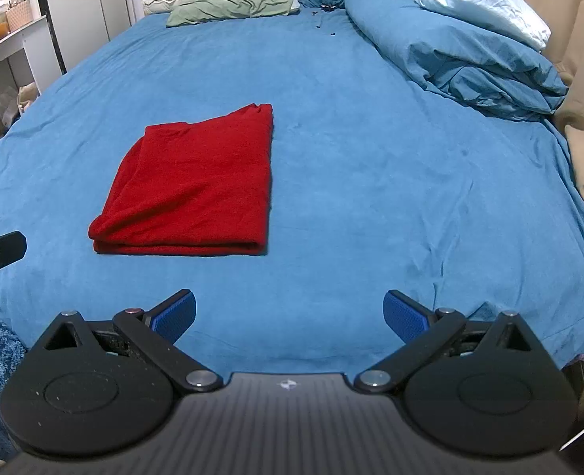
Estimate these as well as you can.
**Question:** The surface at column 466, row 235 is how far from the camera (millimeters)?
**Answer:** 340mm.

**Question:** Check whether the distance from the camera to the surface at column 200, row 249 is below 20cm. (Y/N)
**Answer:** N.

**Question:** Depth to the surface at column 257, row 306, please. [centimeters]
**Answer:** 27.5cm.

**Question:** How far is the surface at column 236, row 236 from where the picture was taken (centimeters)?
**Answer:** 30.4cm.

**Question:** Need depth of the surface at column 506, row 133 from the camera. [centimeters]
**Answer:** 54.0cm.

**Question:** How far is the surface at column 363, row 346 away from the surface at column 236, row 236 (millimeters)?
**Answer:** 169mm.

